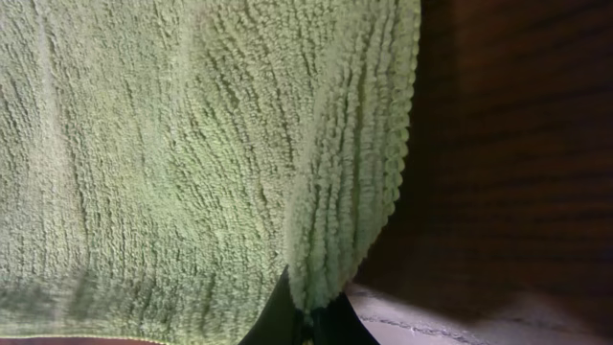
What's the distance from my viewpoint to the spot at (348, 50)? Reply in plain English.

Roughly 85 mm from the viewpoint.

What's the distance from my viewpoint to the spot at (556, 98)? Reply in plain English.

Roughly 64 mm from the viewpoint.

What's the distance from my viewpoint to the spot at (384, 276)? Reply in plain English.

Roughly 95 mm from the viewpoint.

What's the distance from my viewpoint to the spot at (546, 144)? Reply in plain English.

Roughly 67 mm from the viewpoint.

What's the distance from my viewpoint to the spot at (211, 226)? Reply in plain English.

Roughly 125 mm from the viewpoint.

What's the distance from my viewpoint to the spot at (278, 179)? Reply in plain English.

Roughly 106 mm from the viewpoint.

